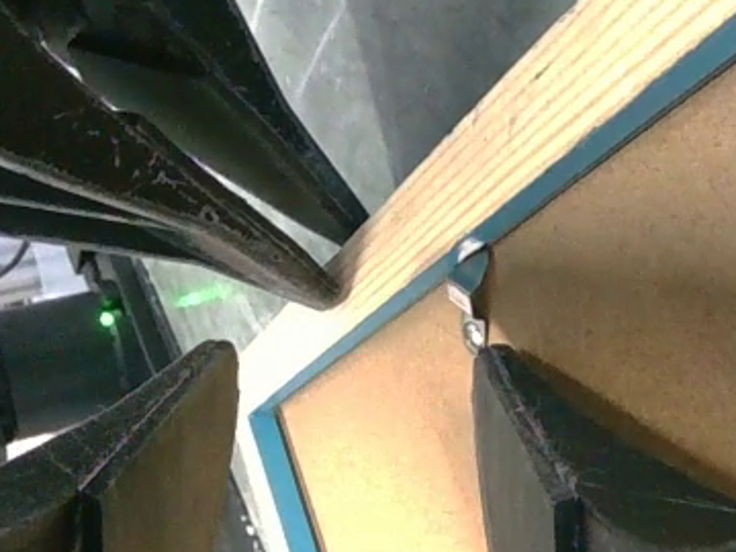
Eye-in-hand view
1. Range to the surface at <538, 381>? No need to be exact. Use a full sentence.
The photo places the surface at <538, 381> at a depth of 0.12 m.
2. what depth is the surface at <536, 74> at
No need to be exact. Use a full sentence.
From the lens, the surface at <536, 74> is about 0.11 m away.
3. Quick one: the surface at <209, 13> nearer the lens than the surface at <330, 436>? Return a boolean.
true
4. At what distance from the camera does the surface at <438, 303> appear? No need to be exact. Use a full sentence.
The surface at <438, 303> has a depth from the camera of 0.16 m.
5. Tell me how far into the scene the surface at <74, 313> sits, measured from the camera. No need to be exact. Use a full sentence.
Looking through the camera, the surface at <74, 313> is about 0.42 m away.
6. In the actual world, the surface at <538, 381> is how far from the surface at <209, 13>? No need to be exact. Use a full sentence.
The estimated distance from the surface at <209, 13> to the surface at <538, 381> is 0.08 m.
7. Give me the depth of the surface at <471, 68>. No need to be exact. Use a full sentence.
The z-distance from the camera to the surface at <471, 68> is 0.16 m.
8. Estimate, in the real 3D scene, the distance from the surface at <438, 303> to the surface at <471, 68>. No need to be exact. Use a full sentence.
The direct distance between the surface at <438, 303> and the surface at <471, 68> works out to 0.04 m.
